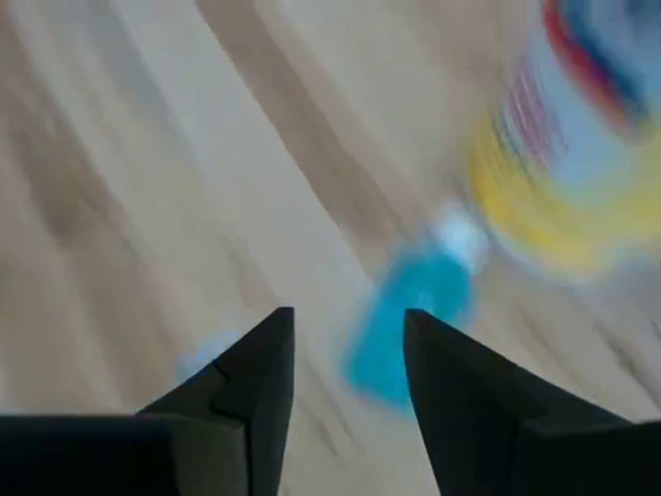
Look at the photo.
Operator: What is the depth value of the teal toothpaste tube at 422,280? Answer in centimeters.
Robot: 21.6 cm
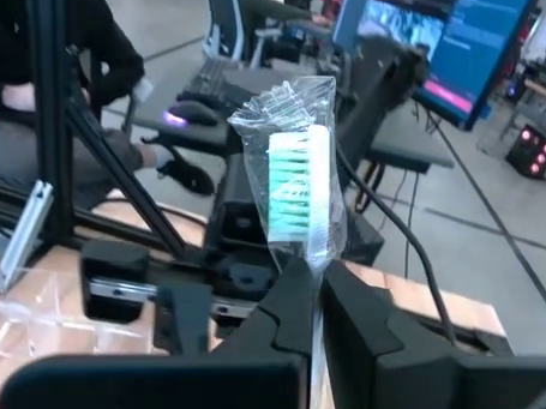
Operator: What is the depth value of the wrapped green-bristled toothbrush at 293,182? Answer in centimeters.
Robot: 10.7 cm
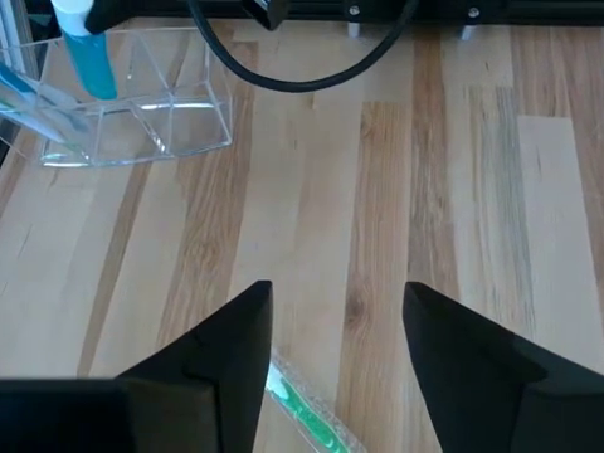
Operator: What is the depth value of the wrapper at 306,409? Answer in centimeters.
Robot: 26.3 cm
